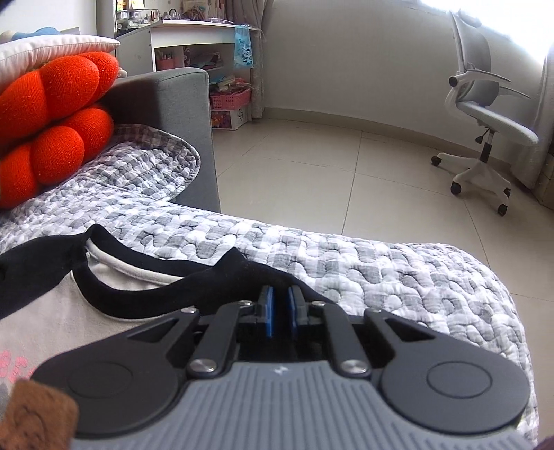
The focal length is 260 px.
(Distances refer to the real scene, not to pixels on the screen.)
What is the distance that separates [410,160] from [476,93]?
0.628m

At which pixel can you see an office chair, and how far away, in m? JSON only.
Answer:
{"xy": [485, 114], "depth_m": 0.874}

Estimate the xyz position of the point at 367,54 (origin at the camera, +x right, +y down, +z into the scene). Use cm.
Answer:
(62.5, -123.6, 142.6)

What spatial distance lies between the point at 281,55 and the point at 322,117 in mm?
586

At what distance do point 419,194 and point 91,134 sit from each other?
1.279m

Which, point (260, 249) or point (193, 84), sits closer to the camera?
point (260, 249)

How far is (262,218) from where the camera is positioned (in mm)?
963

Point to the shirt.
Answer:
[52, 311]

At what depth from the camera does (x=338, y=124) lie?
1812 millimetres

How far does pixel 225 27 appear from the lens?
44.19 inches

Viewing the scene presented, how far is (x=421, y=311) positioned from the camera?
162 mm

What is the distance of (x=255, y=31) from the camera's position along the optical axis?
142.1cm

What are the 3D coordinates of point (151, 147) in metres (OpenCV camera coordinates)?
(-0.267, -0.174, 0.476)

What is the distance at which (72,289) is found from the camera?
0.520 feet

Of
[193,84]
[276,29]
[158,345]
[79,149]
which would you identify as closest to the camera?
[158,345]

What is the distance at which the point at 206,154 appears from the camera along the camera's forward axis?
643mm

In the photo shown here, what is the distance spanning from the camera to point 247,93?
1.692m

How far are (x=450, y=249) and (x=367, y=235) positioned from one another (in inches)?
25.00

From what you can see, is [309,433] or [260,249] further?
[260,249]
